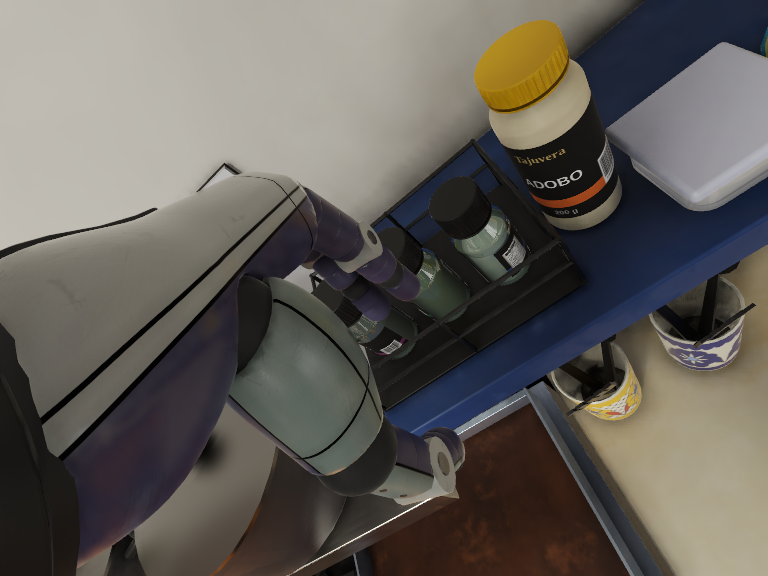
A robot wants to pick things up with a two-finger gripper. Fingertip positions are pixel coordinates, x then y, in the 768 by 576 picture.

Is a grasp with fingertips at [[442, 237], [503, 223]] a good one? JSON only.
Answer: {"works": true}

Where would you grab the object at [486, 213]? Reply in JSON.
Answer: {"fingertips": [[440, 247], [504, 194]]}

